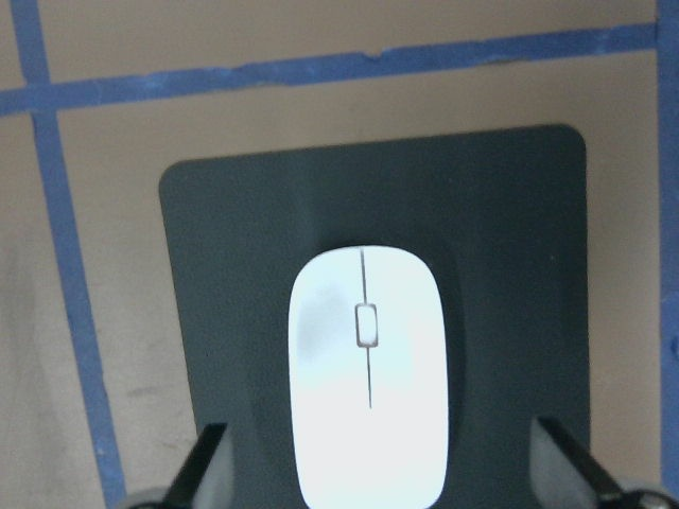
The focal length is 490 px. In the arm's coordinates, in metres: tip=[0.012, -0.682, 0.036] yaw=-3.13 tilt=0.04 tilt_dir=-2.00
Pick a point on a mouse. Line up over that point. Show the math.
Mouse: pixel (367, 371)
Where the gripper would land: (371, 400)
Offset right in the picture ~ -0.002 m
Offset up in the picture ~ 0.012 m
Picture right, in the arm's axes = (cos(yaw), sin(yaw)) = (cos(-3.13), sin(-3.13)) = (-1.000, -0.012)
Picture up, in the arm's axes = (-sin(yaw), cos(yaw)) = (0.012, -1.000)
Move = offset right * picture right + offset up * picture up = -0.002 * (-1.000, -0.012) + 0.012 * (0.012, -1.000) = (0.002, -0.012) m
New position = tip + move = (0.012, -0.682) + (0.002, -0.012) = (0.014, -0.694) m
Length of the move = sqrt(0.002**2 + (-0.012)**2) = 0.012 m
Already lined up (within 0.02 m)? 0.012 < 0.02, so yes
